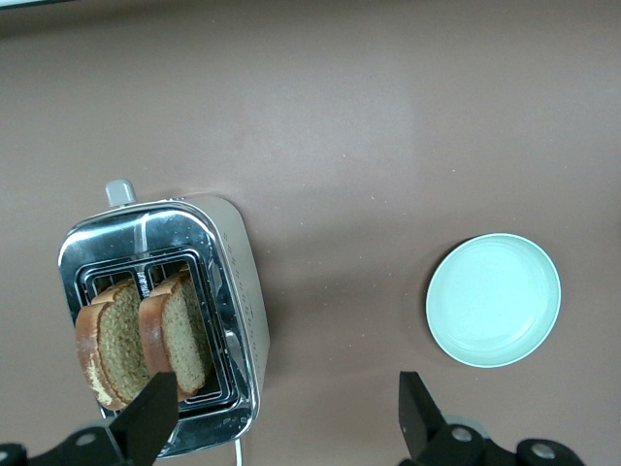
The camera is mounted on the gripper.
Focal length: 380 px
If the image gets a direction arrow showing which way the toaster seen at (x=146, y=242) must move to reach the gripper, does it point right or left?

right

If you rotated this photo by 180 degrees, would the toaster seen at (x=146, y=242) be the lower of the two, compared with the bread slice seen at (x=173, y=335)?

yes

If the robot must leave behind whichever item appears nearer the top of the photo, which of the toaster seen at (x=146, y=242) or the bread slice seen at (x=173, y=335) does it take?

the bread slice

If you pull the bread slice seen at (x=173, y=335) toward the centre of the photo, on which side of it are you, right or left?

right

Tapping the bread slice seen at (x=173, y=335) on its left edge sends it which way, away from the centre or toward the centre of the image?

toward the centre

